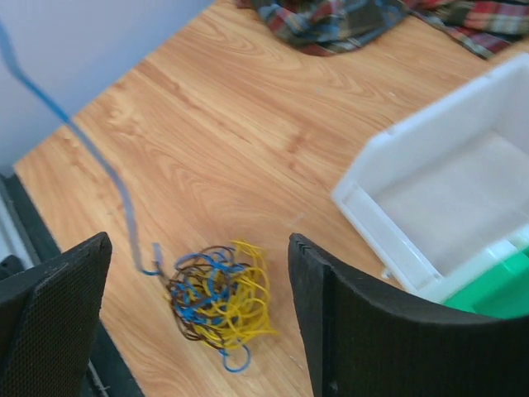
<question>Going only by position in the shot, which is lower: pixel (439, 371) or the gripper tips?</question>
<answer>Pixel (439, 371)</answer>
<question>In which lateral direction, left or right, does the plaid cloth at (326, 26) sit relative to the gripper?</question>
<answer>Right</answer>
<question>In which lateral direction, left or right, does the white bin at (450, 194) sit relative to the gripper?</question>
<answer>Right</answer>
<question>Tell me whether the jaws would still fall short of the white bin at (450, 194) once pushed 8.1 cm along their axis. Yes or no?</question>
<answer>Yes</answer>
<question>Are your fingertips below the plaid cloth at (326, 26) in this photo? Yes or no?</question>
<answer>Yes</answer>
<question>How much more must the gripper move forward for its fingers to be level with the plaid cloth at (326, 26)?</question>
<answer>Around 372 mm</answer>
